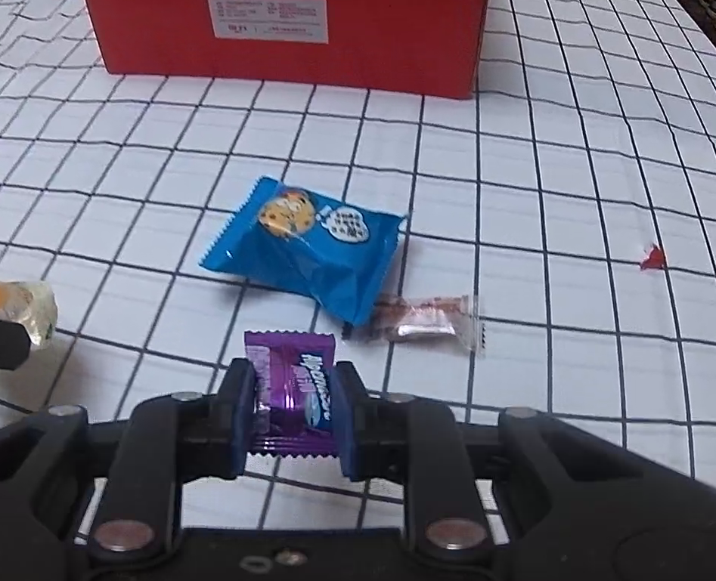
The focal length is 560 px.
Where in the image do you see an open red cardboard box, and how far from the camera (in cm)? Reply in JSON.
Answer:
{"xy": [290, 14], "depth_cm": 31.8}

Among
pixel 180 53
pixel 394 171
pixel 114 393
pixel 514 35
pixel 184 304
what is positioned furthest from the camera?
pixel 514 35

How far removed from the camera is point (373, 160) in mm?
323

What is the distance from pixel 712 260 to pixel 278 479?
0.874 feet

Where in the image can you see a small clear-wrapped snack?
[421,321]

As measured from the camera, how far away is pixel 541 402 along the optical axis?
0.780 ft

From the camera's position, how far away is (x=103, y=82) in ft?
1.220

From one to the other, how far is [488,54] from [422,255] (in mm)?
208

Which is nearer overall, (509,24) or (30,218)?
(30,218)

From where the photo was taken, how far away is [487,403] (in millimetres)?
237

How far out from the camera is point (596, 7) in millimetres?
461

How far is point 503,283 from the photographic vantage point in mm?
274

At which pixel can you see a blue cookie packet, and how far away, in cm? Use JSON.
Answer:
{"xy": [305, 248], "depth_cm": 24.0}

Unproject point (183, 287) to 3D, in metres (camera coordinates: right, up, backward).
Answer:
(-0.086, 0.001, -0.269)

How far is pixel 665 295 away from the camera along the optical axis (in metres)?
0.270

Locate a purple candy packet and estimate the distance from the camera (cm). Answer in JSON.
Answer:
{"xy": [294, 384], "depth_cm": 13.6}

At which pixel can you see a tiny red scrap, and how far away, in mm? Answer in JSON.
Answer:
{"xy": [652, 258], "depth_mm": 282}

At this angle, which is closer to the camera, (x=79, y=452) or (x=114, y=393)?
(x=79, y=452)

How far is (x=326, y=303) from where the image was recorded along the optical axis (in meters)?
0.246

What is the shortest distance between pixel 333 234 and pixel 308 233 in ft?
0.035

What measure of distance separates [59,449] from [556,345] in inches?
8.96

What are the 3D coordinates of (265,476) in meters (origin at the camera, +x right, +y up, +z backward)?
(-0.036, -0.075, -0.216)
